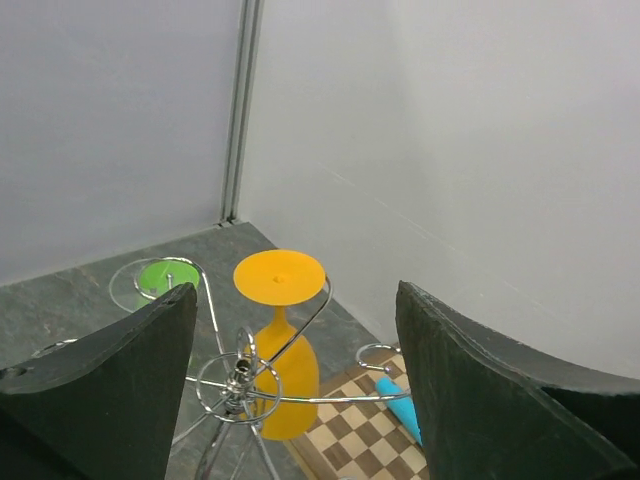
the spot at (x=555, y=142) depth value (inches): 20.9
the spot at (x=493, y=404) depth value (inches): 3.0
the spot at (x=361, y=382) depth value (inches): 26.7
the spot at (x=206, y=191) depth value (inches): 39.5
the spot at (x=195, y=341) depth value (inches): 27.7
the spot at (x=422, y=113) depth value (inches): 25.4
